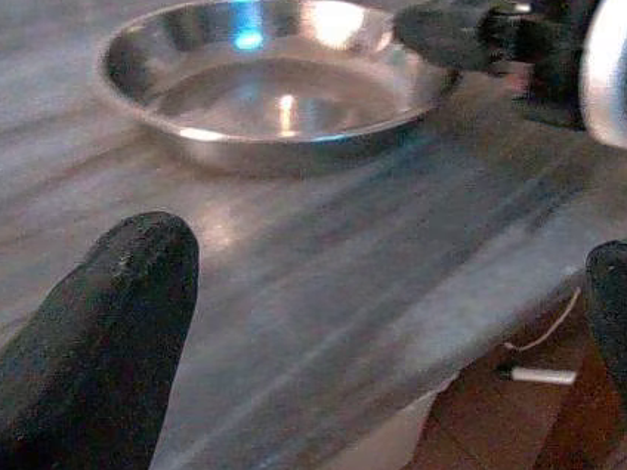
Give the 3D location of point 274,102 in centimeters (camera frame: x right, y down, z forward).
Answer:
(-1.9, -6.5, 29.4)

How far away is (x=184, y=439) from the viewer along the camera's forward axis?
15.5 centimetres

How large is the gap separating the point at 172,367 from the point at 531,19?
0.213m

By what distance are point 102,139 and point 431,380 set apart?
17.6 centimetres

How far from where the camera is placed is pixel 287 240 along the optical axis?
21.5cm

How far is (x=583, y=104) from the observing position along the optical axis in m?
0.231

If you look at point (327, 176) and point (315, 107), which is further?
point (315, 107)

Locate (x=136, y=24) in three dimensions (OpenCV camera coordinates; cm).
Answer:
(-8.9, -10.6, 30.5)

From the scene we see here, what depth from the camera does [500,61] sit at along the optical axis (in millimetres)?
251

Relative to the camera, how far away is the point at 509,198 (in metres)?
0.236

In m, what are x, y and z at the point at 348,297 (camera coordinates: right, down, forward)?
(0.011, 0.020, 0.194)

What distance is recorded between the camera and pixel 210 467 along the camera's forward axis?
0.494 feet

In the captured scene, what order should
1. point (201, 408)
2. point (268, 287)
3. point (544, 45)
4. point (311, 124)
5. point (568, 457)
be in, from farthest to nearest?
1. point (568, 457)
2. point (311, 124)
3. point (544, 45)
4. point (268, 287)
5. point (201, 408)

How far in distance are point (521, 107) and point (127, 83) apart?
7.17 inches

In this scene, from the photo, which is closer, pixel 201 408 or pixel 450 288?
pixel 201 408

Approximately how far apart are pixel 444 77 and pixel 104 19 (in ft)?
0.723

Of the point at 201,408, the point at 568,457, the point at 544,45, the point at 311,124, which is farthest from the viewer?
the point at 568,457

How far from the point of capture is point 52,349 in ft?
0.219

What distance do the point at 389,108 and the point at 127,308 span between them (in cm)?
23.3

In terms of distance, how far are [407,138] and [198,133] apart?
0.093 m

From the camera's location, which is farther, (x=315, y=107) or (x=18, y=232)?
(x=315, y=107)

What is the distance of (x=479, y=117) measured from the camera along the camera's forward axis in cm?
28.3

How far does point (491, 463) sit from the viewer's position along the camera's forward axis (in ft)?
2.939
